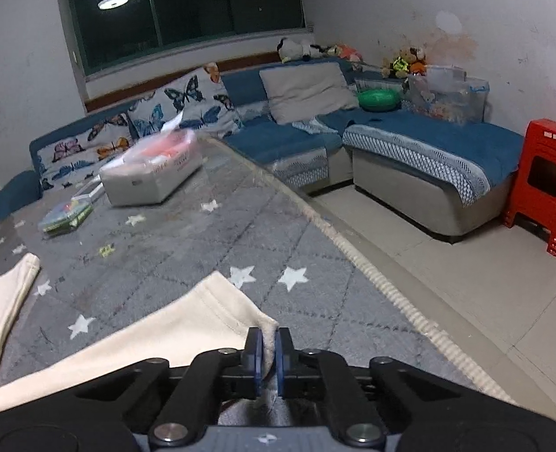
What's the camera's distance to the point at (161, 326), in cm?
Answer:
16.5 cm
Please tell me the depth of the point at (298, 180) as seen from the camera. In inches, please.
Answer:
63.3 in
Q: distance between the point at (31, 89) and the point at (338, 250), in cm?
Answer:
223.8 cm
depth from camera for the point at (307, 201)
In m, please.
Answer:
0.309 m
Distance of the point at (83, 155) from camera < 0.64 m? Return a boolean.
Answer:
False
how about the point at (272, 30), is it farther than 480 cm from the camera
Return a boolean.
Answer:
False
